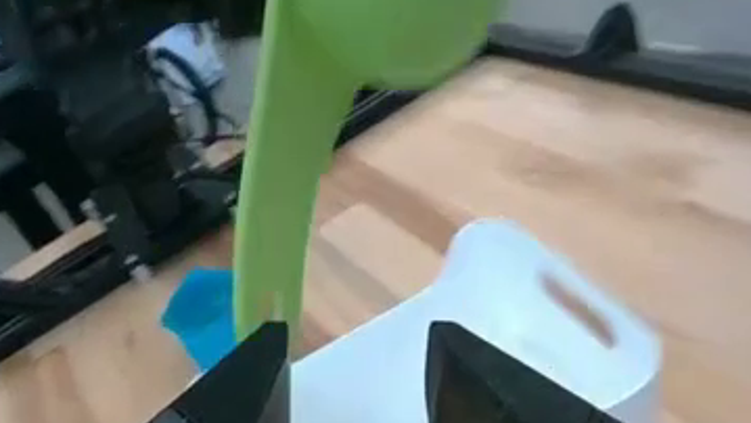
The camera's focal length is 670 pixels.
Q: Do we move right or left to line up with the blue cup? Reply in plain English.
A: From what I can see, left.
Q: Looking down the gripper's axis, how far ahead of the tips is the blue cup? Reply in plain English.
A: About 14.0 in.
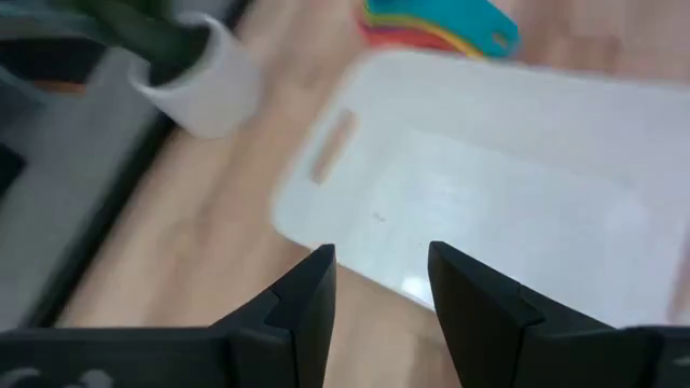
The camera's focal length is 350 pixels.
Q: Do we move right or left to line up with the white plant pot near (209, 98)? Reply in plain English.
A: From what I can see, left.
Q: Looking down the gripper's axis, how far ahead of the tips is the white plant pot? Reply in plain English.
A: About 9.4 in.
